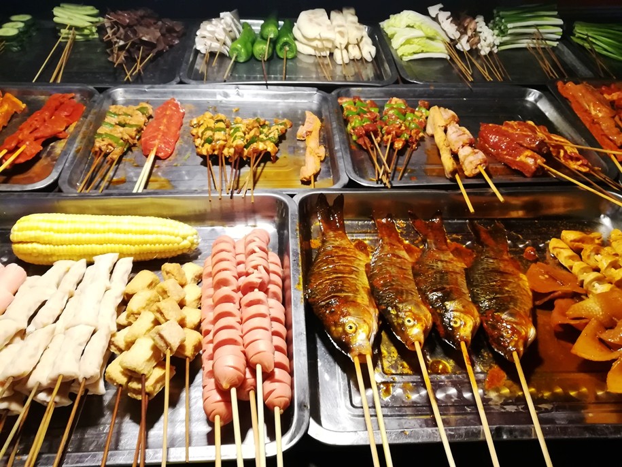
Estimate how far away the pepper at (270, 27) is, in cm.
88.8
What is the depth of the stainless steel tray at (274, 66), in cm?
89.1
